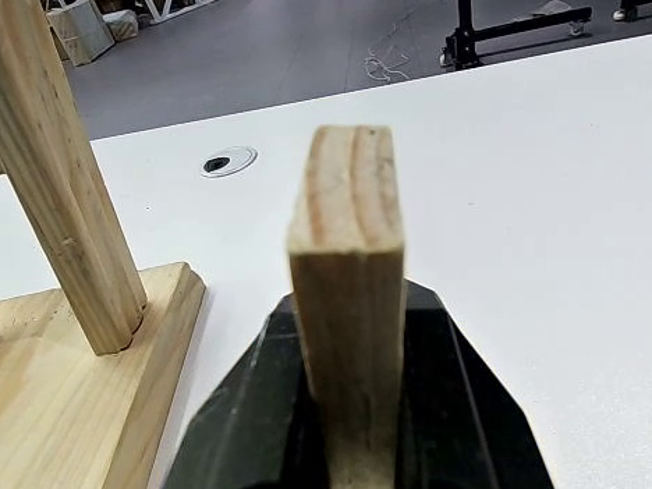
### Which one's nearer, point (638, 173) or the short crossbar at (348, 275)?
The short crossbar at (348, 275)

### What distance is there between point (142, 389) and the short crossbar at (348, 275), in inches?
Approx. 7.5 inches

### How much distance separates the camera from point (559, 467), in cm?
Approx. 15.4 centimetres

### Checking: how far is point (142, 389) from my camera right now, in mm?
Approx. 208 millimetres

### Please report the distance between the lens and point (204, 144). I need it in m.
Approx. 0.487 metres

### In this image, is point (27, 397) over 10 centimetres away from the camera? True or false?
True

